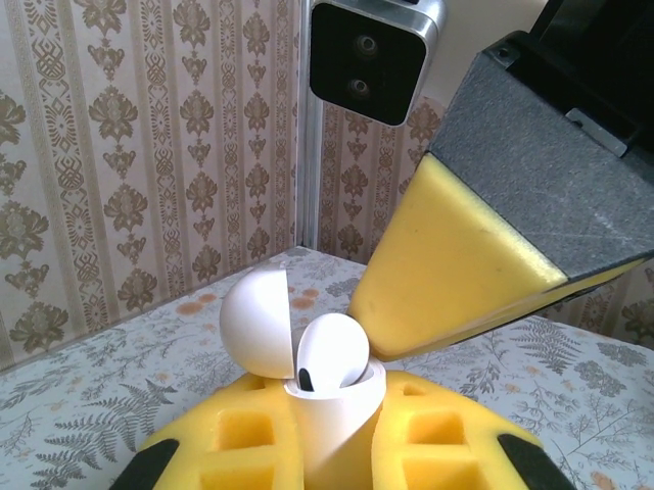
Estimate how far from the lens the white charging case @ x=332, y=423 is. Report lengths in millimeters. 70 mm.
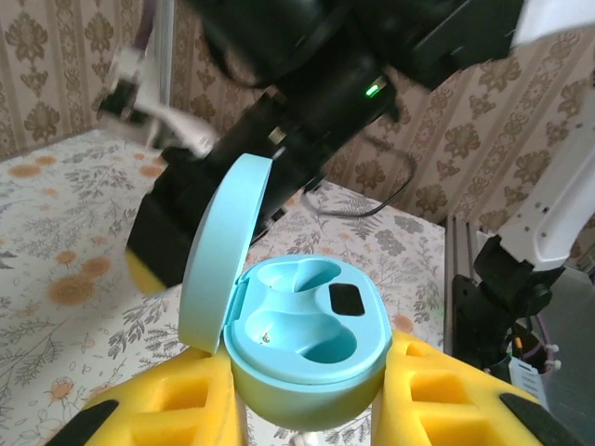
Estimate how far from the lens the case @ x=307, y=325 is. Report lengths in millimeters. 87 mm.
